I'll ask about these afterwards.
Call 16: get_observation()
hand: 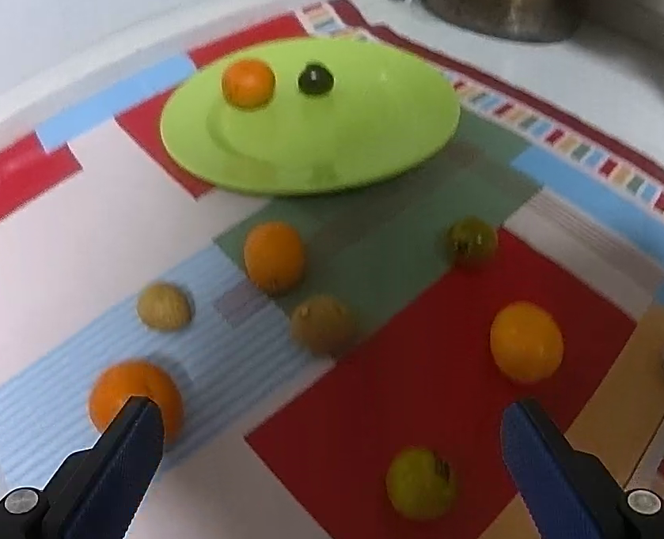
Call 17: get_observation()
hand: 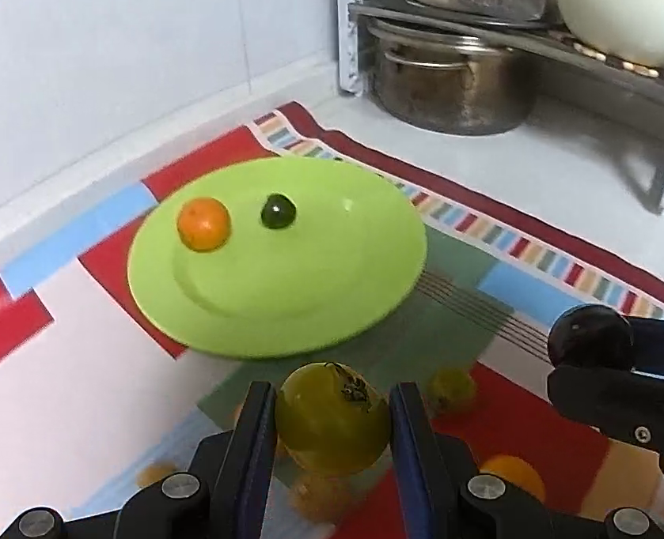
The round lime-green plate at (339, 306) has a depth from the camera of 12.3 in.
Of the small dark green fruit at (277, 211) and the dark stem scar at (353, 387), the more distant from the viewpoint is the small dark green fruit.
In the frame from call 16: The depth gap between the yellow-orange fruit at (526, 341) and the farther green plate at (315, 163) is 4.6 in.
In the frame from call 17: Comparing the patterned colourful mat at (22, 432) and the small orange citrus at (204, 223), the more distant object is the small orange citrus.
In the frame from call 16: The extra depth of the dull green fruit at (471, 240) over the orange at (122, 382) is 2.4 in.
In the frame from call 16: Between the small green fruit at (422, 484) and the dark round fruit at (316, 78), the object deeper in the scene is the dark round fruit.
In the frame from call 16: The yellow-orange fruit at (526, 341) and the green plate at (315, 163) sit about 7.1 in from each other.
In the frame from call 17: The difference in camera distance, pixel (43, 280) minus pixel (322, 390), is 9.7 in.
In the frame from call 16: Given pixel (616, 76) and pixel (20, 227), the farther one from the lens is pixel (616, 76).
